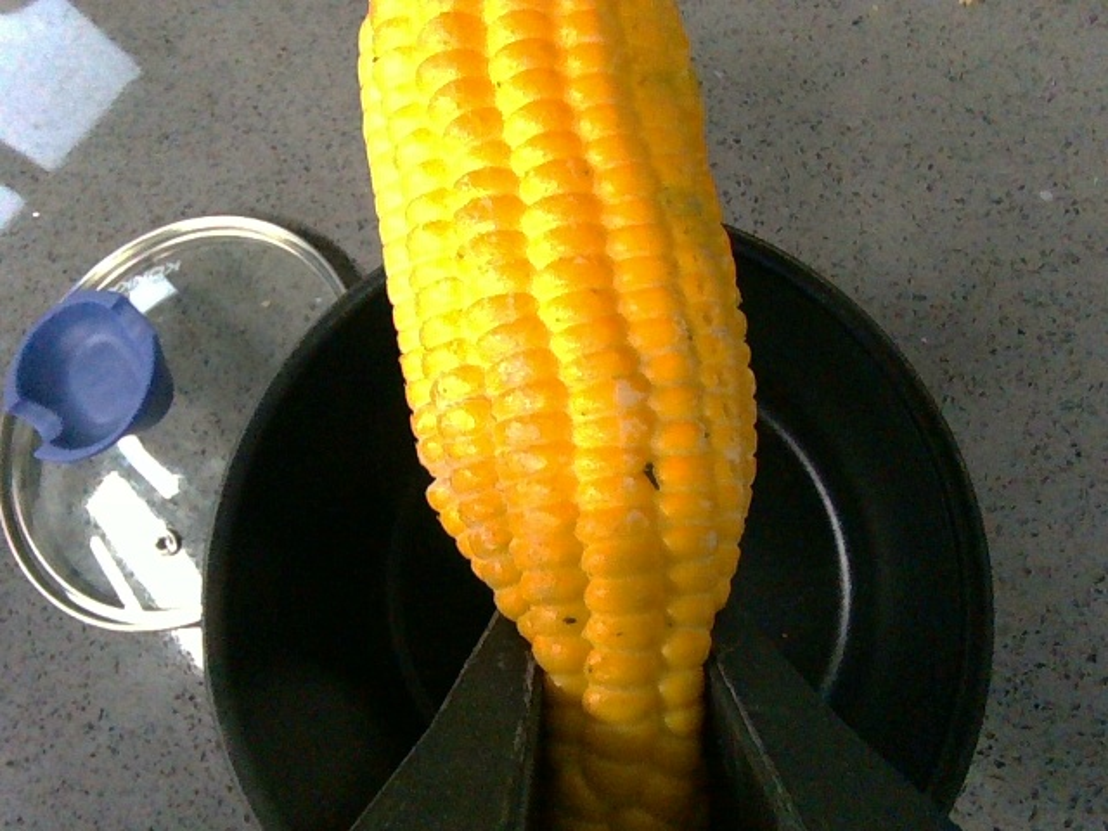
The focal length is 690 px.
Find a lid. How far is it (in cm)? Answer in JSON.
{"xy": [135, 385], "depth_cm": 22.8}
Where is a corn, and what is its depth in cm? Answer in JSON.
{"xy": [572, 328], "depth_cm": 7.7}
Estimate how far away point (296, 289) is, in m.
0.277
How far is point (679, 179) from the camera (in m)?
0.084
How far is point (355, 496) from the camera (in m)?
0.211
